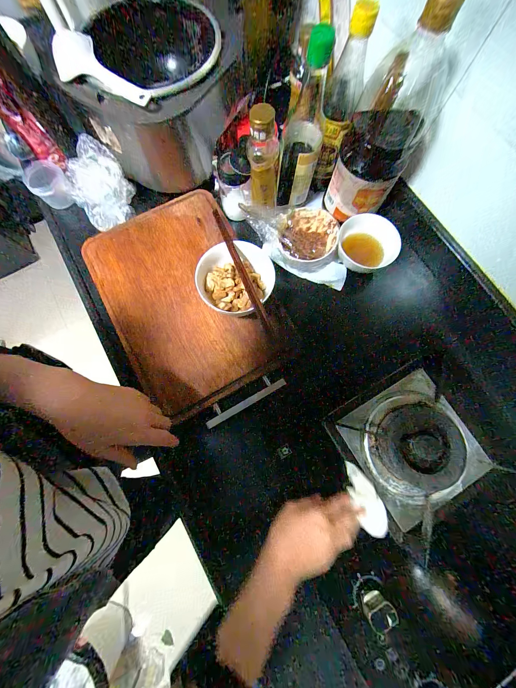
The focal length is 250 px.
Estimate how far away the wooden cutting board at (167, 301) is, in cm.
44.9
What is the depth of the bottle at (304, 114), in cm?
42.3
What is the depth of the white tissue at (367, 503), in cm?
37.9
